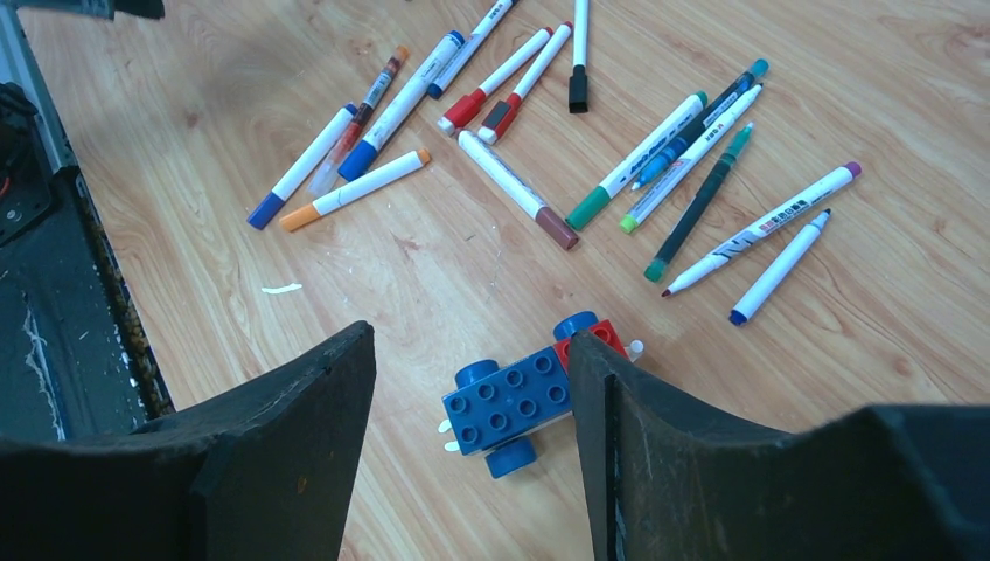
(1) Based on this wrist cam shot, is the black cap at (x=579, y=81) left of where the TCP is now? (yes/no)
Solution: No
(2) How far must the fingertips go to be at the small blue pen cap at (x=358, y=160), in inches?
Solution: Around 10.2in
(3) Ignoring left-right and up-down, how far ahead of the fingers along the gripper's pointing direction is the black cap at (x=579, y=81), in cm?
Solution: Around 24.4cm
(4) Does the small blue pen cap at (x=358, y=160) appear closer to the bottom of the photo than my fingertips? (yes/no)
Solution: No
